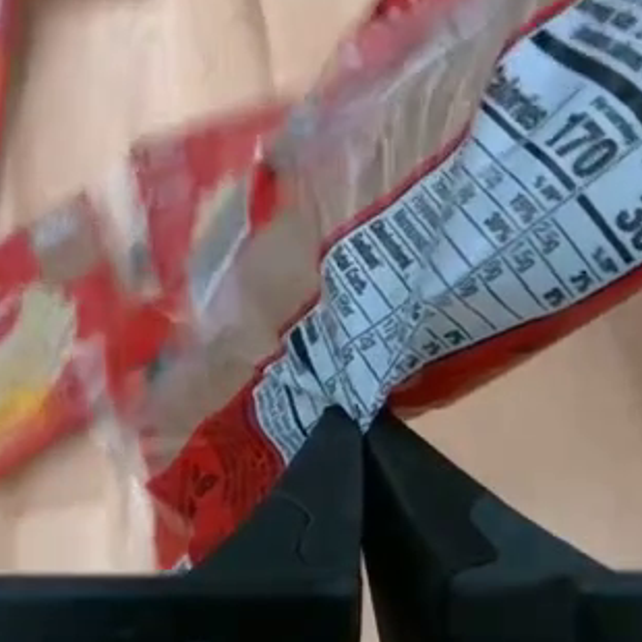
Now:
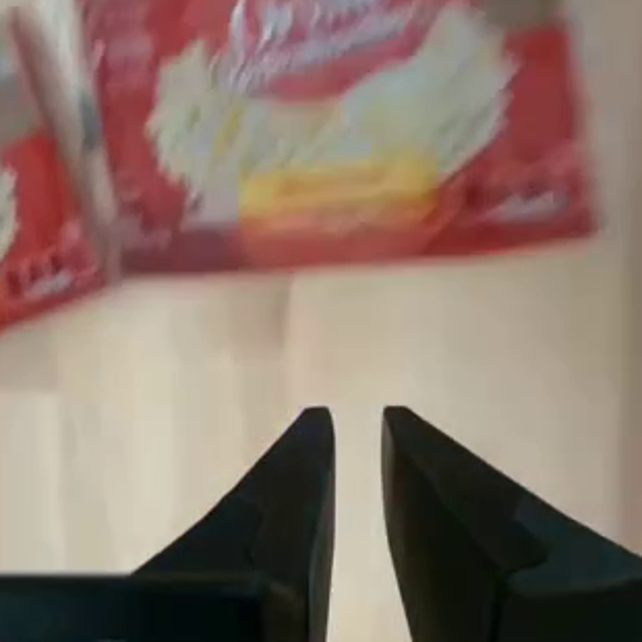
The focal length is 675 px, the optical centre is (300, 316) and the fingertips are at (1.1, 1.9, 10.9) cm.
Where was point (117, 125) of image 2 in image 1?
[163, 242]
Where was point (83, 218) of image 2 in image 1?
[136, 324]
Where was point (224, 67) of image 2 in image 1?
[246, 188]
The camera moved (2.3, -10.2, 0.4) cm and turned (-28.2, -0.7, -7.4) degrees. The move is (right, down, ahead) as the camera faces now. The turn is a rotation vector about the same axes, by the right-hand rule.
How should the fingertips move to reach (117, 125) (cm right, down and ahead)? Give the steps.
Match in image 1: (163, 242)
Lens distortion: small
Corrected for the turn = (163, 242) rotated by (28.2, 0.7, 7.4) degrees = (181, -168)
Disparity in y = -168 - 125 = -293 px
Pixels from centre = -168 - 316 = -484 px
Depth = (focal length * move down - pixels from centre * move ahead) / disparity = (675 * (-10.2) - (-484) * 0.4) / (-293) = (-6885 - (-193.6)) / (-293) = -6691.4 / (-293) = 22.8 cm
Right of the camera = (x - centre x) * depth / focal length = (117 - 300) * 22.8 / 675 = -6.2 cm
Down from the camera = (y - centre y) * depth / focal length = (125 - 316) * 22.8 / 675 = -6.5 cm
From the fingertips = (right, down, depth) - fingertips = (-6.2, -6.5, 22.8) - (1.1, 1.9, 10.9) = (-7.3, -8.4, 11.9) cm
Is that point where the fingertips would close? no
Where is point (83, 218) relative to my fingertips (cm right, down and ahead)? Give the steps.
Match in image 1: (136, 324)
Lens distortion: small
Corrected for the turn = (136, 324) rotated by (28.2, 0.7, 7.4) degrees = (147, -60)
Disparity in y = -60 - 218 = -278 px
Pixels from centre = -60 - 316 = -376 px
Depth = (focal length * move down - pixels from centre * move ahead) / disparity = (675 * (-10.2) - (-376) * 0.4) / (-278) = (-6885 - (-150.4)) / (-278) = -6734.6 / (-278) = 24.2 cm
Right of the camera = (x - centre x) * depth / focal length = (83 - 300) * 24.2 / 675 = -7.8 cm
Down from the camera = (y - centre y) * depth / focal length = (218 - 316) * 24.2 / 675 = -3.5 cm
From the fingertips = (right, down, depth) - fingertips = (-7.8, -3.5, 24.2) - (1.1, 1.9, 10.9) = (-8.9, -5.4, 13.3) cm
Is that point where the fingertips would close? no
